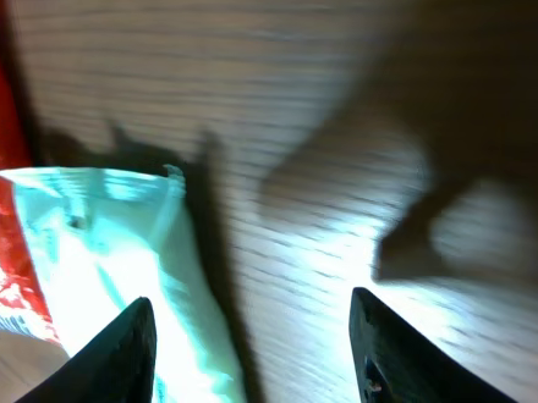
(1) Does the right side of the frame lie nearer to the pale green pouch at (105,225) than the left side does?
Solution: no
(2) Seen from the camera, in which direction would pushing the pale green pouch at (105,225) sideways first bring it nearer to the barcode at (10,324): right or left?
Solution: left
